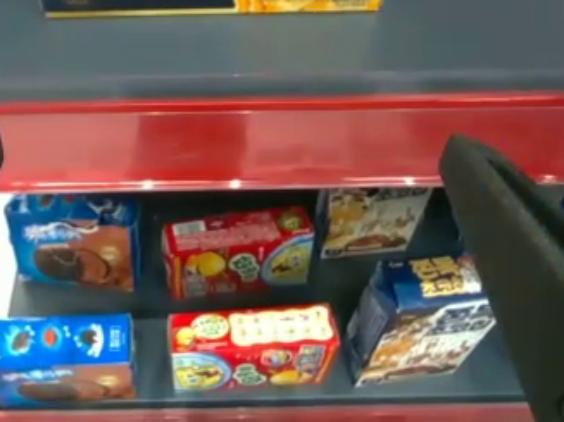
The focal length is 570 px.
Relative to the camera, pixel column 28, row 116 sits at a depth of 22.7 cm.
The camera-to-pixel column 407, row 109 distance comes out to 26.1 cm.
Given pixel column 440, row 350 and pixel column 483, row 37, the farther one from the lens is pixel column 440, row 350.
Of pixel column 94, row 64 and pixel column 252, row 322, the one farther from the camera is pixel column 252, row 322.
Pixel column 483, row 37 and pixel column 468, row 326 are 31.9 cm apart.
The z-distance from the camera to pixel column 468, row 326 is 54.7 cm.
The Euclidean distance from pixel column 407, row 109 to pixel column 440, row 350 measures 37.2 cm.
